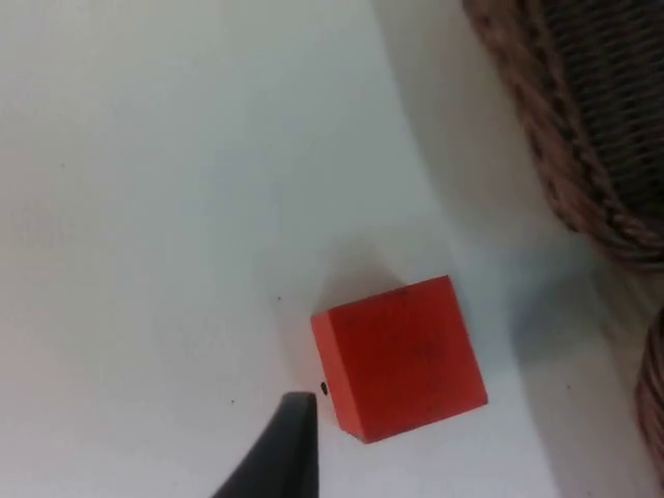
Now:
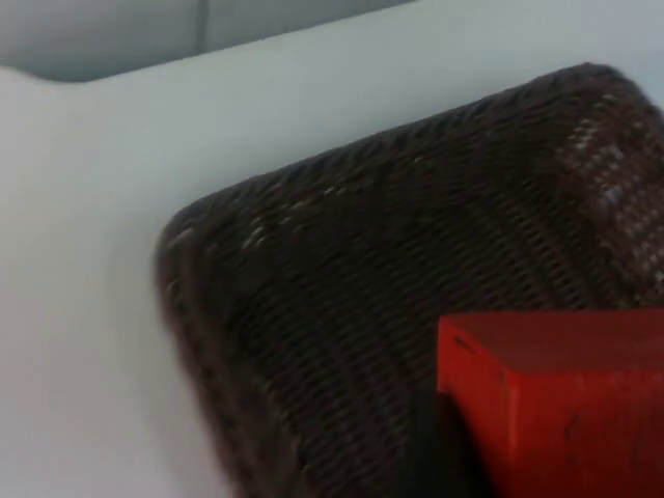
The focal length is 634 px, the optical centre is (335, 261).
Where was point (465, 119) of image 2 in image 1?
out of view
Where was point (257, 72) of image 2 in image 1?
out of view
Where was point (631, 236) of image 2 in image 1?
out of view
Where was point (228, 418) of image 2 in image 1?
[531, 34]
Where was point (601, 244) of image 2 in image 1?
out of view
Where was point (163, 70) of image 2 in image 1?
out of view
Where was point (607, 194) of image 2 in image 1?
out of view
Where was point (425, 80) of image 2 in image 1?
out of view
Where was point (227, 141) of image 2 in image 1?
out of view
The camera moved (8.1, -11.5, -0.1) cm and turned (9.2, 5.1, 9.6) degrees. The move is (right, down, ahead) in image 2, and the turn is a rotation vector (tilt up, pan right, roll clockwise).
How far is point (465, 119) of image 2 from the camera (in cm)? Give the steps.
Same point in image 1: out of view, so can't triangulate
Estimated depth ≈ 32.9 cm
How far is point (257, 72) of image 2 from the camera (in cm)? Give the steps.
Same point in image 1: out of view, so can't triangulate
Estimated depth ≈ 39.5 cm
